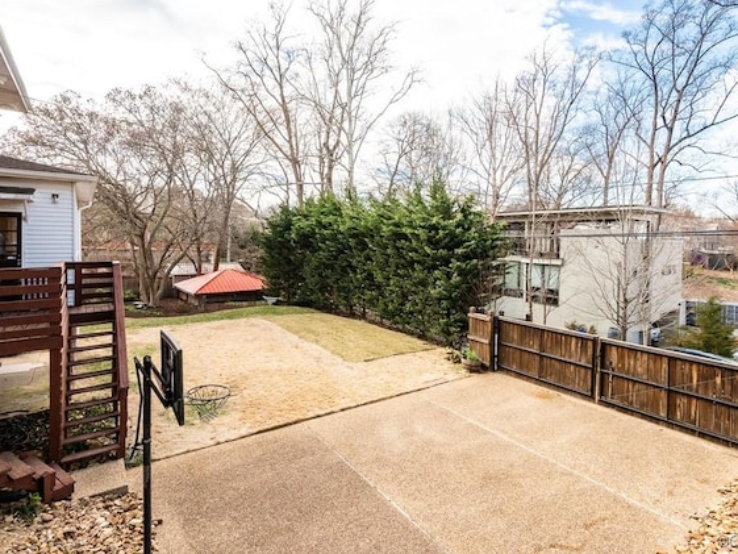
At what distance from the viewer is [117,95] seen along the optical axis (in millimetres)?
19268

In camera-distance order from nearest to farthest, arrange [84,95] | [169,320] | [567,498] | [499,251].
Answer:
[567,498], [499,251], [169,320], [84,95]

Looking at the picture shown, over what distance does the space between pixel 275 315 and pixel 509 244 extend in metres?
9.20

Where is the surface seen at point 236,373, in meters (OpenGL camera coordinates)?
(-2.95, -2.14, -9.28)

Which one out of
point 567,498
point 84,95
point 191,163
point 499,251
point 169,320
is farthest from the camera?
point 191,163

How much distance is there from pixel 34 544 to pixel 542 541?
185 inches

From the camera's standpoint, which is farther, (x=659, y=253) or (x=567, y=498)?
(x=659, y=253)

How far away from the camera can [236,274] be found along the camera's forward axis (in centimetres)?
2289

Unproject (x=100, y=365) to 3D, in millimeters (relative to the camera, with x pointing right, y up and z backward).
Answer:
(-5887, -1936, -9216)

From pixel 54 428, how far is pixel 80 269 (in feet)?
9.76

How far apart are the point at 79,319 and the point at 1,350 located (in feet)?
5.76

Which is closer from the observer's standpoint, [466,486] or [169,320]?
[466,486]

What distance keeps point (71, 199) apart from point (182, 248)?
633 inches

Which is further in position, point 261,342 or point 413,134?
point 413,134

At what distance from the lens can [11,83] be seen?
1146 centimetres

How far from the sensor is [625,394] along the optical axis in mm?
7163

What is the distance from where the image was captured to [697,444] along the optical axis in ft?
19.7

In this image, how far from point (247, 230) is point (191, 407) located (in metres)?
22.0

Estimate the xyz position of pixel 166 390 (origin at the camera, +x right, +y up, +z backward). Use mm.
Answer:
(-1977, -1106, -4088)

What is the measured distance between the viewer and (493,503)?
15.2 ft

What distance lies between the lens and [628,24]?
18.4 meters

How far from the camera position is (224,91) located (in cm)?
2410

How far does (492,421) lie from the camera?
22.5ft
